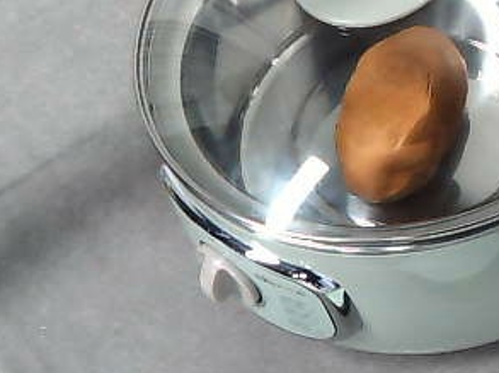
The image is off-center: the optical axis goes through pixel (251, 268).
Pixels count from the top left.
In the camera's frame, with x right, y down, z forward, what is the (x, y, z) position of the orange-brown potato in mm? Answer: (70, -71, 361)
